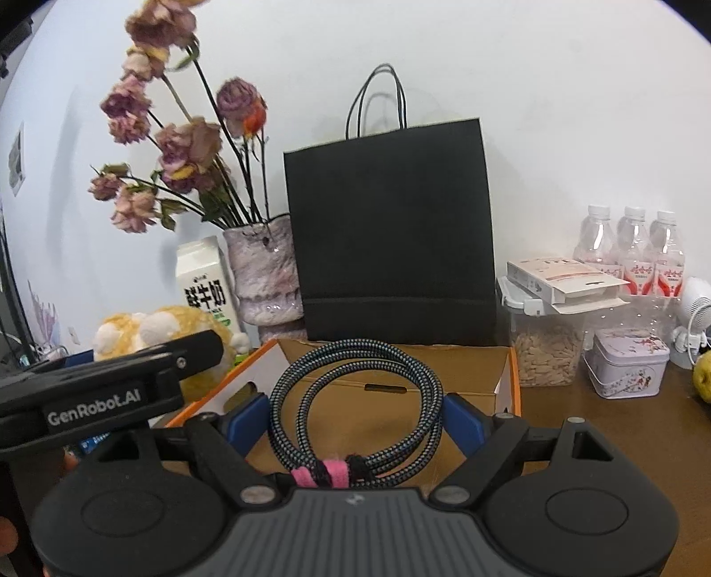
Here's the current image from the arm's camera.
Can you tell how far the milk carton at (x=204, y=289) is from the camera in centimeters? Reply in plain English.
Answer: The camera is 44.5 cm from the milk carton at (x=204, y=289).
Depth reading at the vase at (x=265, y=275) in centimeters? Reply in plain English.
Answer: About 44.0 cm from the camera.
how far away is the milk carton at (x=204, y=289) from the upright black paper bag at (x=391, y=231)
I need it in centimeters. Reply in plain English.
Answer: approx 27.9 cm
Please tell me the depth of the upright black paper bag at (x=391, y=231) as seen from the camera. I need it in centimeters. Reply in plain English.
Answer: About 37.1 cm from the camera.
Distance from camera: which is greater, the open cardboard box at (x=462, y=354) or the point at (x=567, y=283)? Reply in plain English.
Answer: Looks like the open cardboard box at (x=462, y=354).
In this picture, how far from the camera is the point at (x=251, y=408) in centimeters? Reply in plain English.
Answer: The point at (x=251, y=408) sits about 11.9 cm away.
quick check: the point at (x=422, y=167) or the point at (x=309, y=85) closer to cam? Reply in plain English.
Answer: I'd say the point at (x=422, y=167).
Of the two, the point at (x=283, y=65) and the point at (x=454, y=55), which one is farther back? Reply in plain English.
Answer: The more distant is the point at (x=283, y=65).
